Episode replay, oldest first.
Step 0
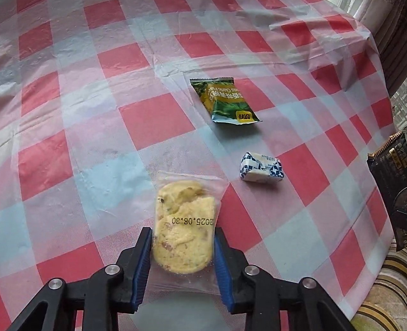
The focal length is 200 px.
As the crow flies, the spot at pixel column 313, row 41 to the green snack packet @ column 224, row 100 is 11.5 in.
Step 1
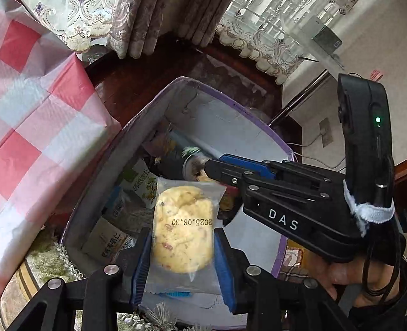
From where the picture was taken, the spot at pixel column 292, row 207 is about 4.1 in away.
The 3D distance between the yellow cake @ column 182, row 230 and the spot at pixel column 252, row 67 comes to 68.8 in.
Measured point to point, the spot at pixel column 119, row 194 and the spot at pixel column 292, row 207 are 8.9 in apart.
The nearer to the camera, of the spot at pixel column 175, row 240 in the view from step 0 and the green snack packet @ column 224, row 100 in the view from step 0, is the spot at pixel column 175, row 240 in the view from step 0.
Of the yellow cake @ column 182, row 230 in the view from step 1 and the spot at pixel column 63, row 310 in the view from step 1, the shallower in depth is the spot at pixel column 63, row 310 in the view from step 1.
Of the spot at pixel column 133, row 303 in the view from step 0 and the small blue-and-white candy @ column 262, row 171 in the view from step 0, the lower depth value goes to the spot at pixel column 133, row 303 in the view from step 0.
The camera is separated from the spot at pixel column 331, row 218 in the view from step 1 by 3.7 in.
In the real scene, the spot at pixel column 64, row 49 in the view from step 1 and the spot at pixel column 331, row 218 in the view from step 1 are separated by 11.3 in, point to point.
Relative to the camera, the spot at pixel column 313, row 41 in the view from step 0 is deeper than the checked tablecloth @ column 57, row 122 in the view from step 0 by 5.3 in.
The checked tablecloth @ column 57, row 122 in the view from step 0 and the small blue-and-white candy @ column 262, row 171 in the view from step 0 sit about 7.7 in from each other.
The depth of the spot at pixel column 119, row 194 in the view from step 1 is 10.0 in.
